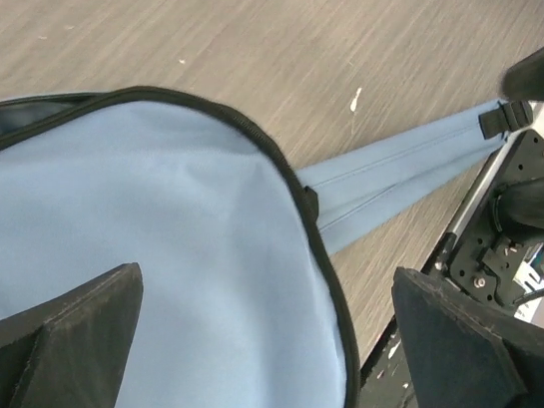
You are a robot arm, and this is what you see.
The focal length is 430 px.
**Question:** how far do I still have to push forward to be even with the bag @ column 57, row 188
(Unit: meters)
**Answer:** 0.09 m

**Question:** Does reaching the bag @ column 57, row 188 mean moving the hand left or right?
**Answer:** left

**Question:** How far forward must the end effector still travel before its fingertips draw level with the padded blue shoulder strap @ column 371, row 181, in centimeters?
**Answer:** 20 cm

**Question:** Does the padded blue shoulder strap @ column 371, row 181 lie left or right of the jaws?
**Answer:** right

